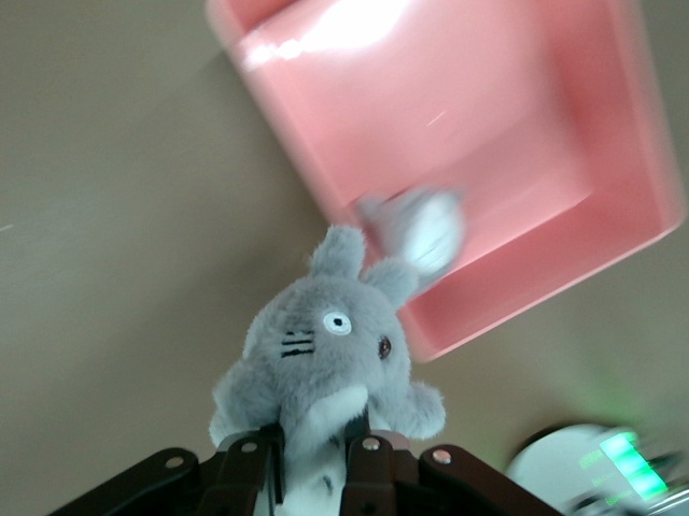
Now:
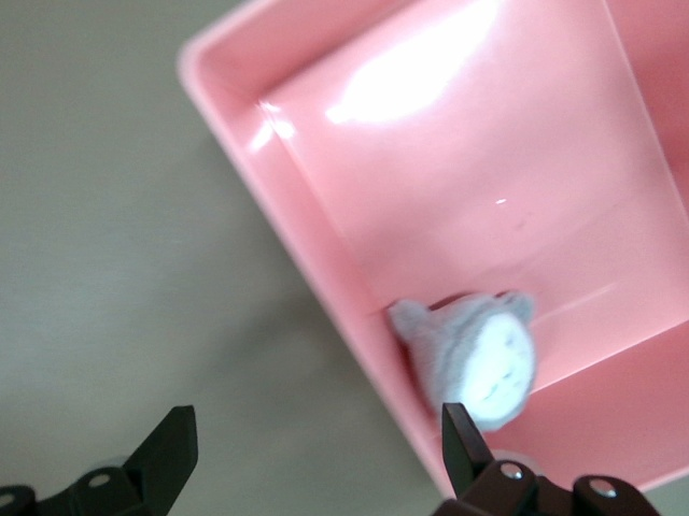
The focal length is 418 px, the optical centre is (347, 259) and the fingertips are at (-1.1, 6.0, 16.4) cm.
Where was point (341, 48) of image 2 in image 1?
out of view
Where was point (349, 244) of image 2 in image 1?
[327, 149]
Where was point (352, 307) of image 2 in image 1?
[333, 196]
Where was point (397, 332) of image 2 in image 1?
[366, 215]
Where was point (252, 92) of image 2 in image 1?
[251, 20]
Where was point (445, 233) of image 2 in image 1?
[395, 142]
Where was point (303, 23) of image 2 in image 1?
out of view
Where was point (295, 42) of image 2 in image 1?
out of view
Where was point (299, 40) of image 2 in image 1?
out of view
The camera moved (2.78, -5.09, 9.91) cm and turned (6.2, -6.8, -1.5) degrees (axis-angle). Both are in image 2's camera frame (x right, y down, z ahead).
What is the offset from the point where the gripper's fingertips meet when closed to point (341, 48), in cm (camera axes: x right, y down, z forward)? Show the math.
In image 1: out of view, so can't triangulate
Depth by eye ≈ 26.3 cm
Right of the camera = (x - centre x) * depth / focal length = (341 - 347) * 26.3 / 418 = -0.4 cm
Down from the camera = (y - centre y) * depth / focal length = (48 - 259) * 26.3 / 418 = -13.3 cm
Offset = (right, down, depth) - fingertips = (-0.4, -13.3, 26.3) - (-1.1, 6.0, 16.4) = (0.7, -19.3, 9.9) cm
Is that point where the fingertips would close? no
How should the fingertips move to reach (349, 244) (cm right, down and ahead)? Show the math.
In image 1: (327, 149)
Lens distortion: small
With the camera's turn undone = (327, 149) rotated by (-6.2, 6.8, 1.5) degrees = (379, 196)
Parallax in y = 196 - 244 = -48 px
Pixels from centre = 196 - 259 = -63 px
Depth = (focal length * move down - pixels from centre * move ahead) / parallax = (418 * (-5.09) - (-63) * 9.91) / (-48) = (-2127.62 - (-624.33)) / (-48) = -1503.29 / (-48) = 31.3 cm
Right of the camera = (x - centre x) * depth / focal length = (349 - 347) * 31.3 / 418 = 0.1 cm
Down from the camera = (y - centre y) * depth / focal length = (244 - 259) * 31.3 / 418 = -1.1 cm
Offset = (right, down, depth) - fingertips = (0.1, -1.1, 31.3) - (-1.1, 6.0, 16.4) = (1.2, -7.1, 14.9) cm
Is that point where the fingertips would close? no
